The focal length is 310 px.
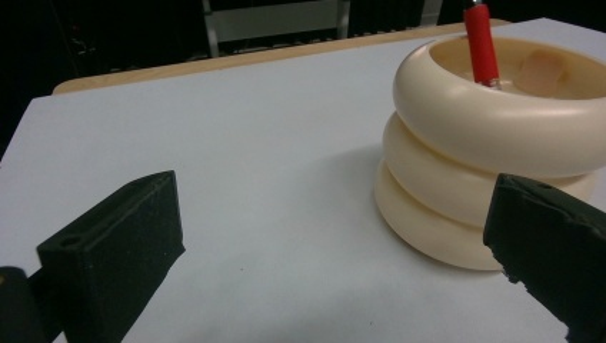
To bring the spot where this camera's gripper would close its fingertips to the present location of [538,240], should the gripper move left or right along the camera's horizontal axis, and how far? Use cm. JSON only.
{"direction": "right", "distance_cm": 4.6}

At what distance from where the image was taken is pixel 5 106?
1.097 m

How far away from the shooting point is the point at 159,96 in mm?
333

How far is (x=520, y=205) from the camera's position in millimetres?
77

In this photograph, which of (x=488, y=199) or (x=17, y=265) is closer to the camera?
(x=488, y=199)

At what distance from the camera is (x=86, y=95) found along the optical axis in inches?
13.26

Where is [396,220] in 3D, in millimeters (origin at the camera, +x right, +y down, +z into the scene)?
(54, 28, 180)

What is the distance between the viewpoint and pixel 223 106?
0.316m

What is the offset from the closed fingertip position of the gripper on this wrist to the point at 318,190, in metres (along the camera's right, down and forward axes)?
(0.001, 0.006, 0.108)

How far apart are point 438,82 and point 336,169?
0.117 meters

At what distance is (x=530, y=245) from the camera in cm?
7.5

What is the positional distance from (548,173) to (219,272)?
0.535 ft

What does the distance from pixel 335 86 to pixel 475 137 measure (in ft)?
0.795

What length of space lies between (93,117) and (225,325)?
0.257 metres

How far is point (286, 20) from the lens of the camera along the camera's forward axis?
169.3 cm

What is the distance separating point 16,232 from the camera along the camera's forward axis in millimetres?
195

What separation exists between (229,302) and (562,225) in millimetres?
144

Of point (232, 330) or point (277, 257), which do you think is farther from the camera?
point (277, 257)

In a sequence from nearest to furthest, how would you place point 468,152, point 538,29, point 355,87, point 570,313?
point 570,313 → point 468,152 → point 355,87 → point 538,29

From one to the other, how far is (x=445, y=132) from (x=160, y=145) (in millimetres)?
226

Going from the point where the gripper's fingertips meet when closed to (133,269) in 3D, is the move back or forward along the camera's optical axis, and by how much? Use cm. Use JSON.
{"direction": "back", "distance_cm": 4.6}

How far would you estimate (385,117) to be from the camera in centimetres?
29.8

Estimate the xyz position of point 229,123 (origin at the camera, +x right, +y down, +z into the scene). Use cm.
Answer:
(-6.9, -4.5, 29.1)

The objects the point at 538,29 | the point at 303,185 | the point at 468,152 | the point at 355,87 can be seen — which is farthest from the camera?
the point at 538,29

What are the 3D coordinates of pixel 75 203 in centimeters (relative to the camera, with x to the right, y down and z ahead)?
(-15.8, 2.2, 21.3)

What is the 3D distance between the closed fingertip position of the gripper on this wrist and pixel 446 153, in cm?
6.2

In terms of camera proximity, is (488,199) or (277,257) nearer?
(488,199)
